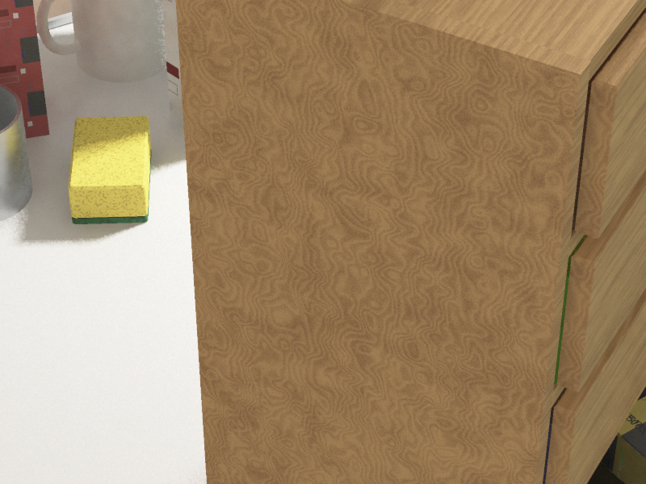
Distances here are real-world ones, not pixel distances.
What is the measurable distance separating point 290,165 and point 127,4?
746mm

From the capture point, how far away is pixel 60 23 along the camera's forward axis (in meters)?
1.746

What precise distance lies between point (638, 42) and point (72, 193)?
2.489ft

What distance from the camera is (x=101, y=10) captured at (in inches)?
64.25

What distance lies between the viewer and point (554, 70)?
0.799 m

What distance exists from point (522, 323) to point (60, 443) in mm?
542

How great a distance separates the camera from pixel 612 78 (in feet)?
2.673

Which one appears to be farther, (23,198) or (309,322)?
(23,198)

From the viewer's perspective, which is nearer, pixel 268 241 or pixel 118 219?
pixel 268 241

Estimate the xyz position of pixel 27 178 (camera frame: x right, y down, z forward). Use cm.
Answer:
(-24.7, -5.3, 154.1)

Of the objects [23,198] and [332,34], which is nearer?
[332,34]

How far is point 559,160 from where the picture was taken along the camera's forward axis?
0.828m

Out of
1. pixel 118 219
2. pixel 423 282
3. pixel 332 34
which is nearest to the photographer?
pixel 332 34

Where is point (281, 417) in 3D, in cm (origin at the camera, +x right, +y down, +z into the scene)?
(-2.3, 9.9, 104.3)

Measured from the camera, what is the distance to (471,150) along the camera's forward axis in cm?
85.1

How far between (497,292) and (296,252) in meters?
0.115

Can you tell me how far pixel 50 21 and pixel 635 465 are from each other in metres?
0.824

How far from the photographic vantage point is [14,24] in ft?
5.054

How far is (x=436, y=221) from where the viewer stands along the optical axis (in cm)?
88.9

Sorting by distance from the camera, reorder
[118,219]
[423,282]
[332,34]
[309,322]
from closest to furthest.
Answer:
[332,34]
[423,282]
[309,322]
[118,219]

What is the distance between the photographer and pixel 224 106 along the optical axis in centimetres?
91.6

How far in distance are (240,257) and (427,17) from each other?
0.208 metres

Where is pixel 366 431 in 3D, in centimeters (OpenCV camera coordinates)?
(2.4, 10.4, 101.2)
